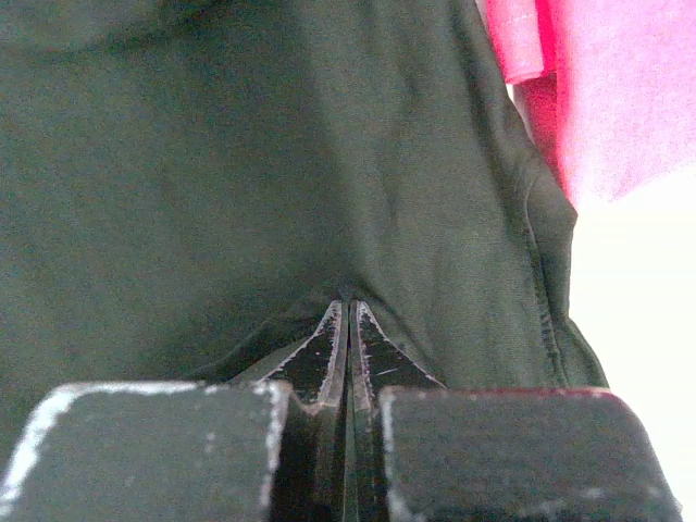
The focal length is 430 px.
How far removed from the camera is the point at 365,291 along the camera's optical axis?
170 mm

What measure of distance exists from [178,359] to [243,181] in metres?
0.082

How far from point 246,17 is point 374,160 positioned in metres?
0.067

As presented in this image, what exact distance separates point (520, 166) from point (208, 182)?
0.377ft

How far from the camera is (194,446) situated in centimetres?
3.1

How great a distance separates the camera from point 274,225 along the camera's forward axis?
0.549ft

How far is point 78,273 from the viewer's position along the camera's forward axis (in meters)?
0.174

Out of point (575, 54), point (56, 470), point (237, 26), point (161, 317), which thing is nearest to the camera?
point (56, 470)

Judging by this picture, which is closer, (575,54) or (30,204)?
(575,54)

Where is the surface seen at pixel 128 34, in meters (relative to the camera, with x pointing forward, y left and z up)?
(0.150, 0.079, 0.079)

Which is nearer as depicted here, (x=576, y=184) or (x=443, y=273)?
(x=576, y=184)

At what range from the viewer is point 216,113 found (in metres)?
0.159

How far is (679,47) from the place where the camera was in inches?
4.98

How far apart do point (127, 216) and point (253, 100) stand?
0.069 meters

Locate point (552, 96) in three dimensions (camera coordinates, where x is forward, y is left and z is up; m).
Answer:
(0.142, -0.068, 0.054)

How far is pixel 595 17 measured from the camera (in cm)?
12.5

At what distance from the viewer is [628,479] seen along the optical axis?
0.095 ft
